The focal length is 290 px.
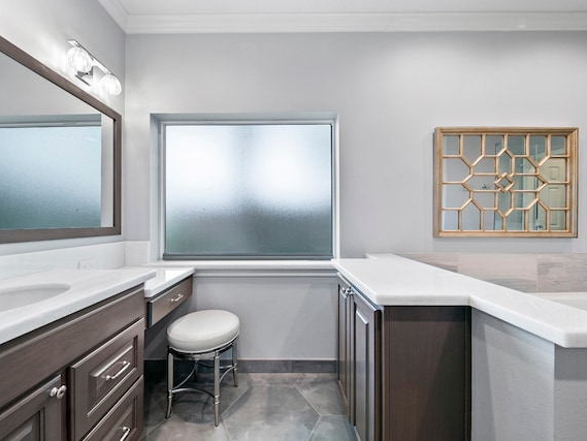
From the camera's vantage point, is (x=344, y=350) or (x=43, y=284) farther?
(x=344, y=350)

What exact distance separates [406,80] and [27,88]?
91.8 inches

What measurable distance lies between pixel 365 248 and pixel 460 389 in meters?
1.21

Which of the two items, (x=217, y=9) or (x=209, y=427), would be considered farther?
(x=217, y=9)

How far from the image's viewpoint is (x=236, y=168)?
2338 mm

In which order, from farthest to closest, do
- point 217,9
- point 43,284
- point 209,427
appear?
point 217,9 → point 209,427 → point 43,284

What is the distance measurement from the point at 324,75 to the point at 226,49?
0.76 meters

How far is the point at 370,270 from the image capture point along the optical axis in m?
1.52

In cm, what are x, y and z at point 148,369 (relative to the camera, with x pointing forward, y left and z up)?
(208, 108, -110)

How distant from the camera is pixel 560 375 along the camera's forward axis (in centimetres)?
74

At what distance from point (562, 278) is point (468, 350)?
173 centimetres

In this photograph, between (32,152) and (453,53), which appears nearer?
(32,152)

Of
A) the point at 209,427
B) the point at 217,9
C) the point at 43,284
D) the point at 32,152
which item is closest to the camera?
the point at 43,284

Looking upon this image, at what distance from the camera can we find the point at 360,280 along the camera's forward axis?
1263 millimetres

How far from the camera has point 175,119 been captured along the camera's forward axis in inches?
89.2

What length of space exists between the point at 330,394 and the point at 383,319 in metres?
1.19

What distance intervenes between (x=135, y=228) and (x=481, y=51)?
290 centimetres

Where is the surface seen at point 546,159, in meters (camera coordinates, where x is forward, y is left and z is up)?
(2.20, -1.84, 0.44)

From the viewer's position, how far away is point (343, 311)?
1.69 meters

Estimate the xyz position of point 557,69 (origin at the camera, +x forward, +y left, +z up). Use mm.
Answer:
(2230, -1938, 1110)

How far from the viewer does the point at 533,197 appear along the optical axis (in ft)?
7.26

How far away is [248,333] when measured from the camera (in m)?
2.15

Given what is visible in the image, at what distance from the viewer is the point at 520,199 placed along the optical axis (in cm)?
222
